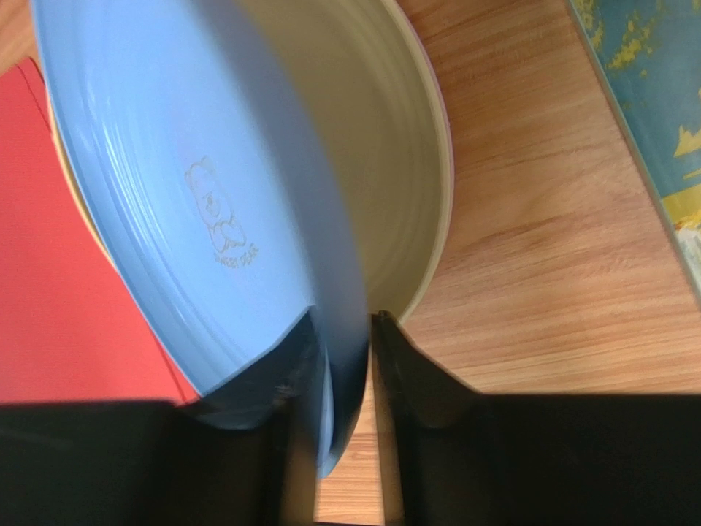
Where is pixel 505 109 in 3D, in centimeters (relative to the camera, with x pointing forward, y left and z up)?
(18.0, -5.9, 5.9)

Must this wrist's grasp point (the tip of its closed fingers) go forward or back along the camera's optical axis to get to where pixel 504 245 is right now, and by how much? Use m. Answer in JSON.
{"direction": "forward", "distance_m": 0.049}

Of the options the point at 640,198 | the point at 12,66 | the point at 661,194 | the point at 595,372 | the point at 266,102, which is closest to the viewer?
the point at 266,102

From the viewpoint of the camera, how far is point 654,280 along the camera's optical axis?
0.594 feet

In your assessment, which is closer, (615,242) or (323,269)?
(323,269)

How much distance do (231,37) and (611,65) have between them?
115 mm

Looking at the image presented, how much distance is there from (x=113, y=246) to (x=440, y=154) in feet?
0.51

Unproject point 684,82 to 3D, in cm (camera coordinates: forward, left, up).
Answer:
(13.8, -9.8, 5.3)

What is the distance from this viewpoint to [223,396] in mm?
80

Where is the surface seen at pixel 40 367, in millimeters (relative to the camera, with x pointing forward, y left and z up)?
(358, 239, -81)

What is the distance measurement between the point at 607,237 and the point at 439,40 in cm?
10.0

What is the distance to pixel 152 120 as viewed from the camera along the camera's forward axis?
181 mm

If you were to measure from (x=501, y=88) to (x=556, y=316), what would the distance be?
0.10m

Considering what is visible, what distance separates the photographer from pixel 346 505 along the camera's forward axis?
29.2 cm

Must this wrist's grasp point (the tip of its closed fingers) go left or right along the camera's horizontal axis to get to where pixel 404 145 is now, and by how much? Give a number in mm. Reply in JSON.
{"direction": "right", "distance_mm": 22}

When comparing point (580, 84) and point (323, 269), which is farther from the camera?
point (580, 84)

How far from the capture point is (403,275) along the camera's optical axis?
7.34 inches

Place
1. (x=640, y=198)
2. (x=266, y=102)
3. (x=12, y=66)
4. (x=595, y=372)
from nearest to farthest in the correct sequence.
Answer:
(x=266, y=102)
(x=640, y=198)
(x=595, y=372)
(x=12, y=66)

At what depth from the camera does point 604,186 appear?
0.18m

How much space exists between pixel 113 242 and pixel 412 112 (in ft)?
0.49

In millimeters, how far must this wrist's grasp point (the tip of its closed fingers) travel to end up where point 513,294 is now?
91

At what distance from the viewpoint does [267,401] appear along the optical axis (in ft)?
0.26

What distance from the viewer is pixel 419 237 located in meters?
0.18

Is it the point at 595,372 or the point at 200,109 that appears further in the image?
the point at 595,372

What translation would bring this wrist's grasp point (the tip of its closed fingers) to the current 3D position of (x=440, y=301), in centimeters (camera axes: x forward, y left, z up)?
(7.0, -4.3, -0.1)

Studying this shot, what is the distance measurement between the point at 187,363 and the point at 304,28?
15.9 centimetres

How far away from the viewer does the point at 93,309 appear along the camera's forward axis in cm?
31.5
